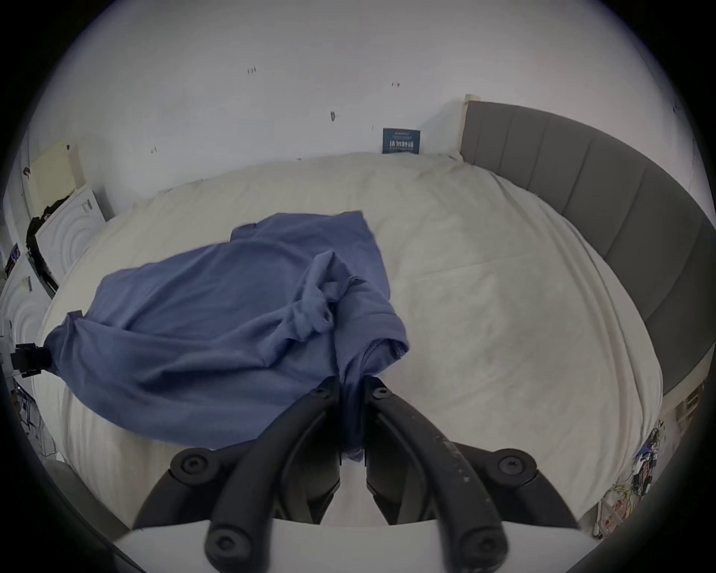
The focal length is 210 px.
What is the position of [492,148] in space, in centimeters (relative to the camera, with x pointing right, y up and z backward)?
(47.4, 48.8, -54.2)

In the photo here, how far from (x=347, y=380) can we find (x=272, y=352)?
3.58 inches

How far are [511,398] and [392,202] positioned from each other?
14.88 inches

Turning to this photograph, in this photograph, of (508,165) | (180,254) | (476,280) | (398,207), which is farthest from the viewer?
(508,165)

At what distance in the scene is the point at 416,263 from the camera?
27.7 cm

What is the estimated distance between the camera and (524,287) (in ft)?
0.790

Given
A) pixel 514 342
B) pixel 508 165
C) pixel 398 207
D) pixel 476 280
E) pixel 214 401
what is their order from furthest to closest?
pixel 508 165 > pixel 398 207 > pixel 476 280 > pixel 514 342 > pixel 214 401

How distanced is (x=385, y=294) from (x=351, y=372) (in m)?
0.139

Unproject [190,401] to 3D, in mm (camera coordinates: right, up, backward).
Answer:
(-159, -108, -140)

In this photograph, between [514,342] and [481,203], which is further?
[481,203]

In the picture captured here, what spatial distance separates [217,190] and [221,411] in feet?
2.263

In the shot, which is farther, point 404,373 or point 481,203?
point 481,203

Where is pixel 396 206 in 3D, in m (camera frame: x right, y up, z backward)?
(0.073, 0.155, -0.385)

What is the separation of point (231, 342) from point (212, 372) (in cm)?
3.7

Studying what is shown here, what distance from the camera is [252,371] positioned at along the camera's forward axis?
0.164 metres

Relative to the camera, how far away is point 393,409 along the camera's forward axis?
0.242 feet

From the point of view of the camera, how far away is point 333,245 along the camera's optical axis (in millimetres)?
283

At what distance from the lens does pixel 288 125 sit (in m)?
0.718

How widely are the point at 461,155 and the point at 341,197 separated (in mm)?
706

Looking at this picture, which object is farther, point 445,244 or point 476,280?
point 445,244

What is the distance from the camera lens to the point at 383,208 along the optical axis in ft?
1.245

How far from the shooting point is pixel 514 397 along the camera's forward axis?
0.509 feet

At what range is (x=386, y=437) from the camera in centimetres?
6.5
